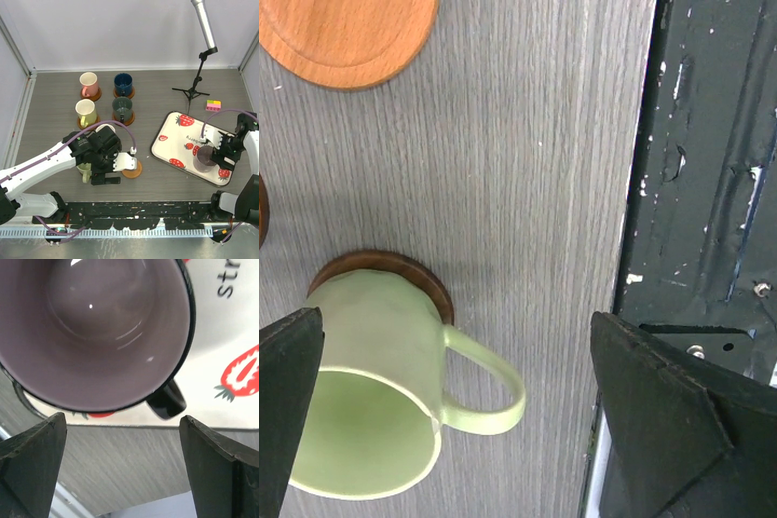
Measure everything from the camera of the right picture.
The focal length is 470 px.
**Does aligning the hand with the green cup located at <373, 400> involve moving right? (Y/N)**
N

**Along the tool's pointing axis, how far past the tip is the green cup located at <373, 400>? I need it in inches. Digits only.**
1.3

